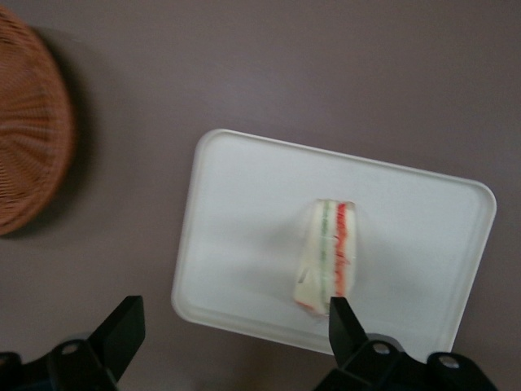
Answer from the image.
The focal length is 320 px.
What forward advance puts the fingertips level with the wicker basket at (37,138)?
About 0.267 m
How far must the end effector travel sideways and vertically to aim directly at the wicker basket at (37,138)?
Left: 0.282 m, then up: 0.089 m
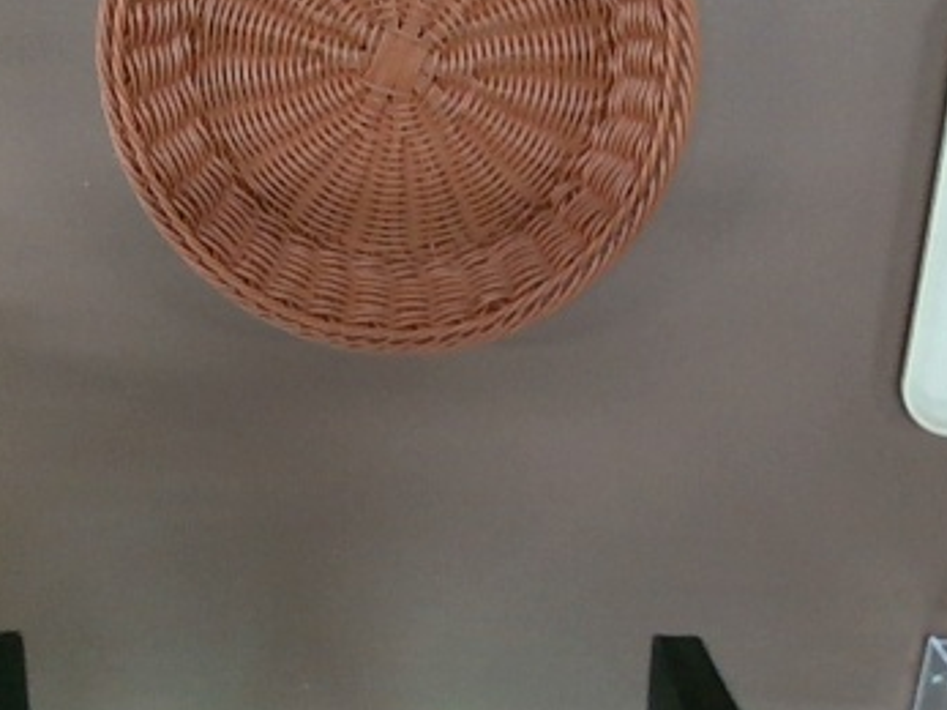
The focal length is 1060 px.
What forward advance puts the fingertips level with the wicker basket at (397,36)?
About 0.413 m
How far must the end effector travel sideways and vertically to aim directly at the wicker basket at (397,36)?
Right: 0.000 m, then up: 0.128 m
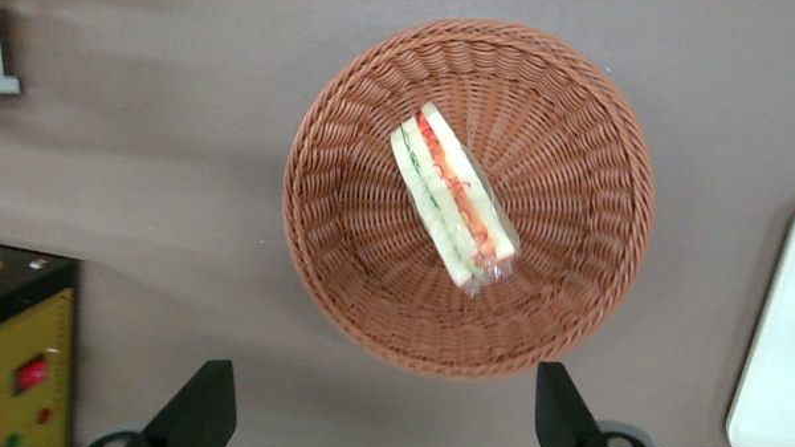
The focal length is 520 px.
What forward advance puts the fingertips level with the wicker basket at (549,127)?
About 0.281 m
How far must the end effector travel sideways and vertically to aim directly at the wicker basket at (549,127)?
Right: 0.115 m, then up: 0.071 m
